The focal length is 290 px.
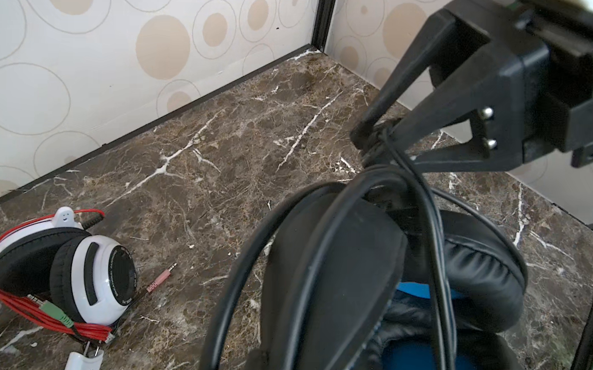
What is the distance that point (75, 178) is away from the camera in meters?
0.44

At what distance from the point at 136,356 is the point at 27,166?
1.150 ft

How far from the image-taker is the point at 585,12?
12.7 centimetres

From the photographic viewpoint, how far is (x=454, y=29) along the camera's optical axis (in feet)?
0.54

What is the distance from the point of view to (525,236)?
510 millimetres

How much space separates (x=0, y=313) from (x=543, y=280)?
2.492 feet

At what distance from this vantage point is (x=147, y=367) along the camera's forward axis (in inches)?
12.29

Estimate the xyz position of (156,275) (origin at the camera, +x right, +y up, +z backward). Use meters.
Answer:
(-0.193, -0.117, -0.373)

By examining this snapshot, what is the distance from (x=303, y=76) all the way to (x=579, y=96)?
59.5 cm

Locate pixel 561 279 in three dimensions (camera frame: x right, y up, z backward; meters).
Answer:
(0.411, -0.141, -0.472)

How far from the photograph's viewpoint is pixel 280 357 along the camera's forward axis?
0.07 m

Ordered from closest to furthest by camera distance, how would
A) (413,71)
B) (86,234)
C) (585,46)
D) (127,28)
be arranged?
(585,46) < (413,71) < (86,234) < (127,28)

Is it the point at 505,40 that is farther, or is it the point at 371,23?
the point at 371,23

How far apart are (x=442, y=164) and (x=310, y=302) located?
13.2 centimetres

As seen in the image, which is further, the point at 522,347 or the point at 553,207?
the point at 553,207

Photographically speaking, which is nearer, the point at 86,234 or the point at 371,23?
the point at 86,234

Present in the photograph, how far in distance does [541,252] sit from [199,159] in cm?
59.1

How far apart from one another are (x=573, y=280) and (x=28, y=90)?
0.86 m

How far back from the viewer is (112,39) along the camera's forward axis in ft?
1.43

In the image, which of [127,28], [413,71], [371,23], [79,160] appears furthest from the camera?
[371,23]

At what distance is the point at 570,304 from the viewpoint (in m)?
0.45

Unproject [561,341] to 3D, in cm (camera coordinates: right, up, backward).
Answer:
(36.5, -20.5, -41.4)

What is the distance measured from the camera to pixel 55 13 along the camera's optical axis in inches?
14.49
